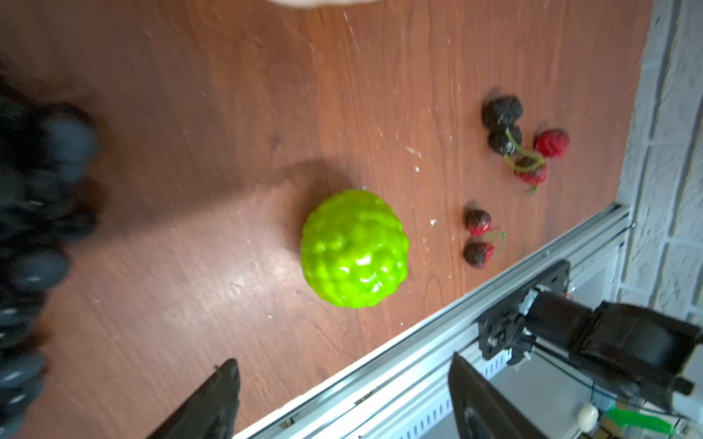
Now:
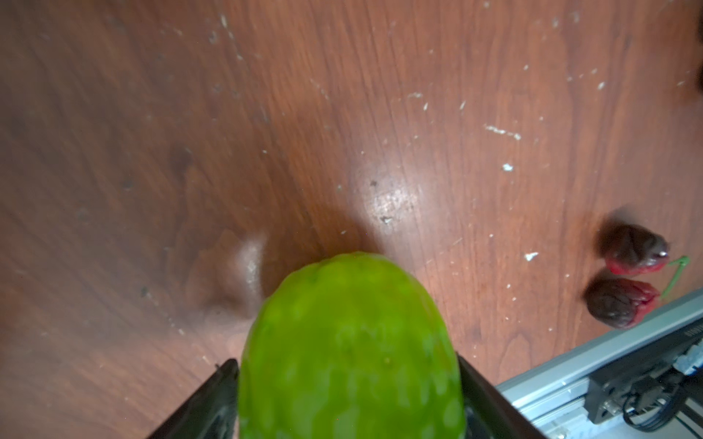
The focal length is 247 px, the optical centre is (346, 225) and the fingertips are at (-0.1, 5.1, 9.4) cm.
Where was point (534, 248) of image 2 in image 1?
[434, 216]
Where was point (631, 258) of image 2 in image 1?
[476, 221]
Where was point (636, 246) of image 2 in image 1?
[477, 215]
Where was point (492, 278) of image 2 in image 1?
[415, 233]
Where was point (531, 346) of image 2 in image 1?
[441, 288]
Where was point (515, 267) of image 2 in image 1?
[426, 227]
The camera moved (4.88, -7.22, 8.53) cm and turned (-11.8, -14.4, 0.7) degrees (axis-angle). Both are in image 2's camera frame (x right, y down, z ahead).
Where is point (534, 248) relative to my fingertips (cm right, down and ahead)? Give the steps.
Match in image 1: (434, 216)
Lens distortion: small
With the camera's turn undone = (434, 216) rotated by (11.8, 14.4, -0.7) degrees = (517, 157)
Parallax in y = 157 - 248 = -91 px
Pixels from centre = 157 - 225 = -68 px
Depth = (focal length * move down - pixels from centre * move ahead) / parallax = (247 * (-7.22) - (-68) * 8.53) / (-91) = (-1783.34 - (-580.04)) / (-91) = -1203.3 / (-91) = 13.2 cm
Right of the camera = (x - centre x) * depth / focal length = (534 - 346) * 13.2 / 247 = 10.0 cm
Down from the camera = (y - centre y) * depth / focal length = (248 - 225) * 13.2 / 247 = 1.2 cm
From the fingertips = (right, down, depth) - fingertips = (10.0, 1.2, 13.2) - (-0.1, 5.1, 9.4) = (10.1, -3.9, 3.8) cm
Between the fingers? no
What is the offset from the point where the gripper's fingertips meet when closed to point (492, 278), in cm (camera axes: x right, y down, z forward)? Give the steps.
Match in image 1: (415, 233)
Lens distortion: small
With the camera's turn undone = (415, 233) rotated by (11.8, 14.4, -0.7) degrees = (490, 178)
Parallax in y = 178 - 278 = -100 px
Pixels from centre = 178 - 225 = -47 px
Depth = (focal length * move down - pixels from centre * move ahead) / parallax = (247 * (-7.22) - (-47) * 8.53) / (-100) = (-1783.34 - (-400.91)) / (-100) = -1382.43 / (-100) = 13.8 cm
Right of the camera ≈ 8.2 cm
Down from the camera ≈ 2.8 cm
From the fingertips = (right, down, depth) - fingertips = (8.2, 2.8, 13.8) - (-0.1, 5.1, 9.4) = (8.3, -2.3, 4.4) cm
Between the fingers? no
